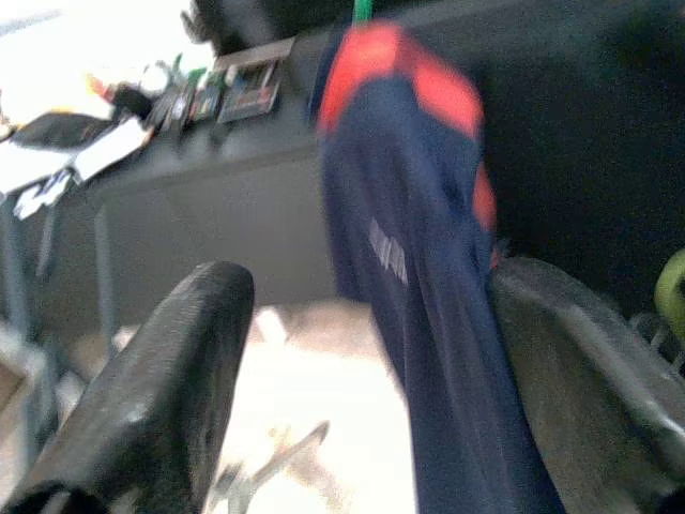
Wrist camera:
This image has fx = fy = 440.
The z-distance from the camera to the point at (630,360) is 2.4 in.
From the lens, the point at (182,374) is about 2.4 in away.
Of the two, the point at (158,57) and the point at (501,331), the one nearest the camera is the point at (501,331).
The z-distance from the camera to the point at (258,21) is 31.7 in.
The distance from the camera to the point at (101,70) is 39.1 in.
